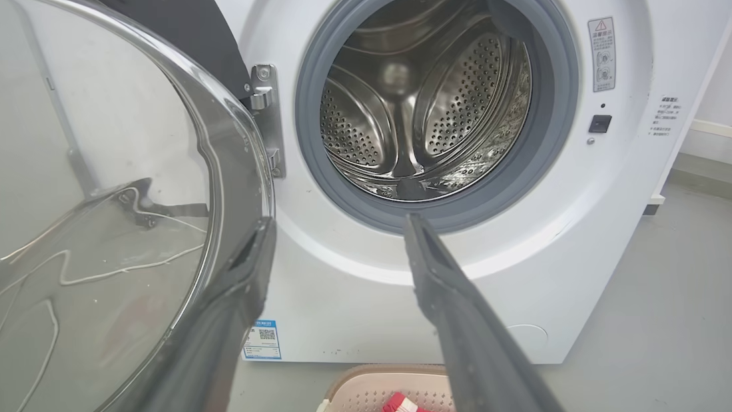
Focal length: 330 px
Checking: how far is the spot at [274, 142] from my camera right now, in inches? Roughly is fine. Approximately 16 in
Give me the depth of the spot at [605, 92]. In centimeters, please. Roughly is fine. Approximately 40 cm
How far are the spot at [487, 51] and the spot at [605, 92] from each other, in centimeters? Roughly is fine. Approximately 33 cm
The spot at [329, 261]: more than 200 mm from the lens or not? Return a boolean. True
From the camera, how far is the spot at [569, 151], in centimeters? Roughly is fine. Approximately 43 cm
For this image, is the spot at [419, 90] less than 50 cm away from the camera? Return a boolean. False
